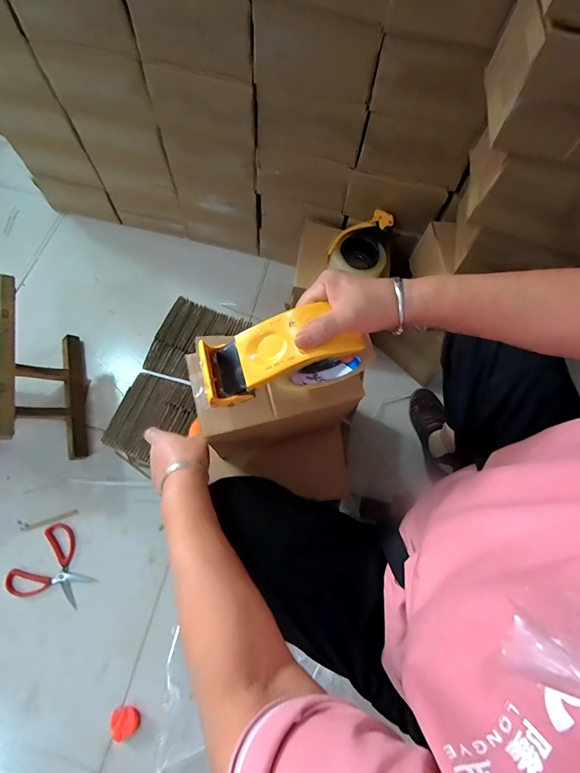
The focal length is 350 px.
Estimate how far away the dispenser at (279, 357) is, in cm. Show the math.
Edge pixels: (202, 377), (365, 337)
Real size ≈ 17.7 cm
Size in pixels = sqrt((365 - 202)^2 + (377 - 337)^2) = 168 px
Distance from the camera = focal length * real size / size in pixels = 350 * 17.7 / 168 = 36.9 cm
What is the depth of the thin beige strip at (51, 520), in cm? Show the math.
Edge pixels: (18, 526), (77, 514)
Real size ≈ 12.9 cm
Size in pixels = sqrt((77 - 18)^2 + (526 - 514)^2) = 60 px
Distance from the camera = focal length * real size / size in pixels = 350 * 12.9 / 60 = 75.2 cm
